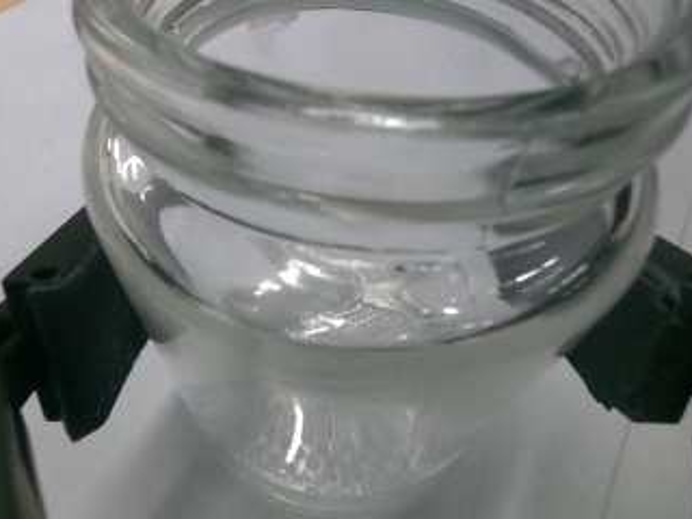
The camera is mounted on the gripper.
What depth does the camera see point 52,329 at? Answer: ~0.068 m.
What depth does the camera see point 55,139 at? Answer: ~0.169 m.
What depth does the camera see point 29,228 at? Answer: ~0.146 m.
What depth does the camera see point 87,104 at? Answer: ~0.181 m.
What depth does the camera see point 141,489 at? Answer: ~0.108 m.
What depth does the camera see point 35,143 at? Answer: ~0.167 m.
